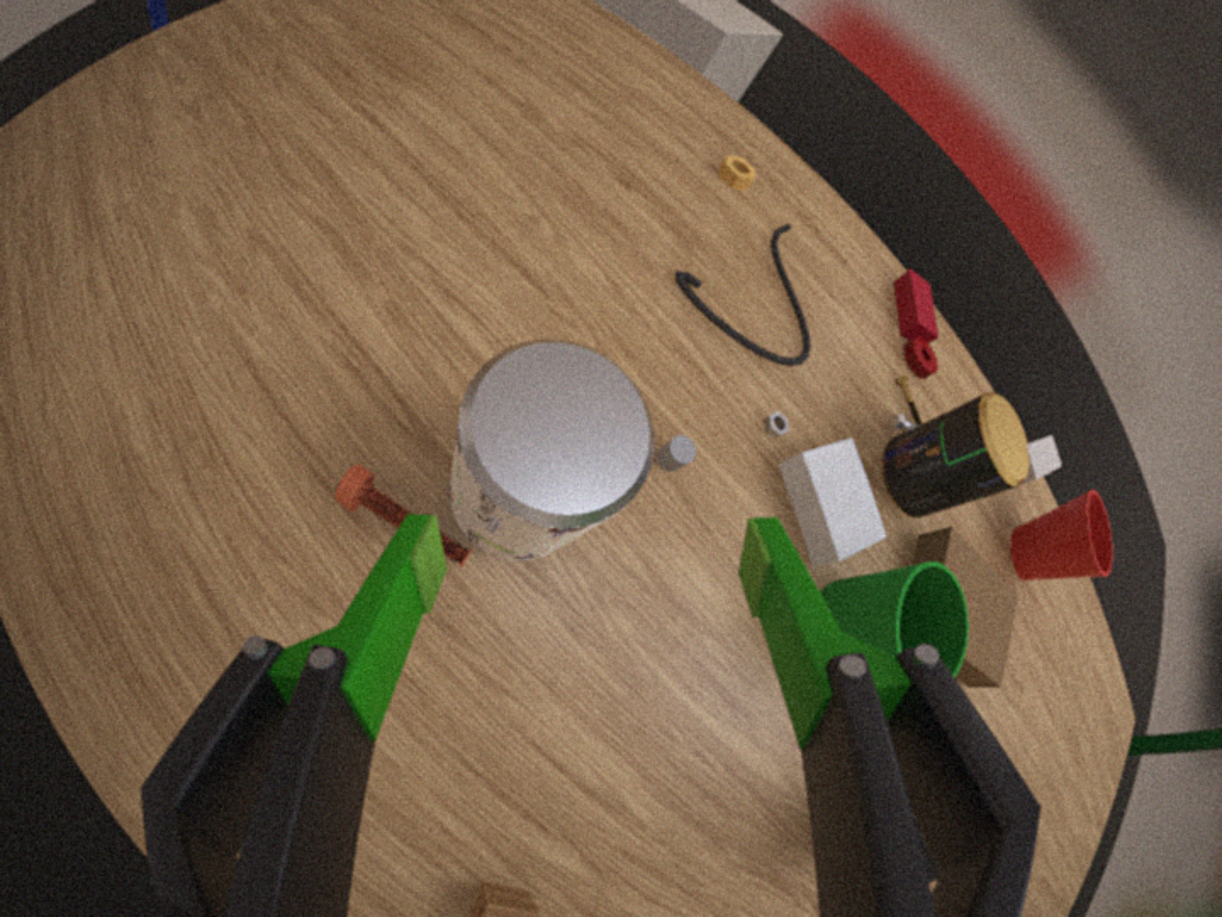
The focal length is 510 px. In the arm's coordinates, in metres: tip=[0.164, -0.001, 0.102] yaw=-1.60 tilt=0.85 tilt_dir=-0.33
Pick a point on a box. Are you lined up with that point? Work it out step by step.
Box: at (832, 501)
Spot straight below the gripper: (504, 587)
Error right in the image: about 0.206 m
Error up in the image: about 0.056 m
Image right, in the arm's axes = (cos(yaw), sin(yaw)) = (cos(-1.60), sin(-1.60)) = (-0.029, -1.000)
Image up, in the arm's axes = (-sin(yaw), cos(yaw)) = (1.000, -0.029)
Move = error right * image right + error up * image up = 0.206 * (-0.029, -1.000) + 0.056 * (1.000, -0.029) = (0.050, -0.208) m
Target = tip + move = (0.164, -0.001) + (0.050, -0.208) = (0.214, -0.209) m
Distance to move = sqrt(0.050^2 + (-0.208)^2) = 0.214 m
Lined up (within 0.02 m)? 0.214 >= 0.02, so no
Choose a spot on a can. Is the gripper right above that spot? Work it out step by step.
Can: at (547, 447)
Spot straight below the gripper: (504, 587)
Error right in the image: about -0.001 m
Error up in the image: about 0.042 m
Image right, in the arm's axes = (cos(yaw), sin(yaw)) = (cos(-1.60), sin(-1.60)) = (-0.029, -1.000)
Image up, in the arm's axes = (-sin(yaw), cos(yaw)) = (1.000, -0.029)
Move = error right * image right + error up * image up = -0.001 * (-0.029, -1.000) + 0.042 * (1.000, -0.029) = (0.042, 0.000) m
Target = tip + move = (0.164, -0.001) + (0.042, 0.000) = (0.206, -0.001) m
Distance to move = sqrt(0.042^2 + 0.000^2) = 0.042 m
Lined up (within 0.02 m)? 0.042 >= 0.02, so no
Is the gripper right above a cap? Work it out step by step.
Cap: at (676, 454)
Spot straight below the gripper: (504, 587)
Error right in the image: about 0.094 m
Error up in the image: about 0.080 m
Image right, in the arm's axes = (cos(yaw), sin(yaw)) = (cos(-1.60), sin(-1.60)) = (-0.029, -1.000)
Image up, in the arm's axes = (-sin(yaw), cos(yaw)) = (1.000, -0.029)
Move = error right * image right + error up * image up = 0.094 * (-0.029, -1.000) + 0.080 * (1.000, -0.029) = (0.077, -0.096) m
Target = tip + move = (0.164, -0.001) + (0.077, -0.096) = (0.241, -0.097) m
Distance to move = sqrt(0.077^2 + (-0.096)^2) = 0.123 m
Lined up (within 0.02 m)? 0.123 >= 0.02, so no
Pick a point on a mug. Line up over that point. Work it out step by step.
Mug: at (920, 617)
Spot straight below the gripper: (504, 587)
Error right in the image: about 0.275 m
Error up in the image: about -0.028 m
Image right, in the arm's axes = (cos(yaw), sin(yaw)) = (cos(-1.60), sin(-1.60)) = (-0.029, -1.000)
Image up, in the arm's axes = (-sin(yaw), cos(yaw)) = (1.000, -0.029)
Move = error right * image right + error up * image up = 0.275 * (-0.029, -1.000) + (-0.028) * (1.000, -0.029) = (-0.036, -0.274) m
Target = tip + move = (0.164, -0.001) + (-0.036, -0.274) = (0.128, -0.275) m
Distance to move = sqrt((-0.036)^2 + (-0.274)^2) = 0.276 m
Lined up before the move (within 0.02 m)? 0.276 >= 0.02, so no
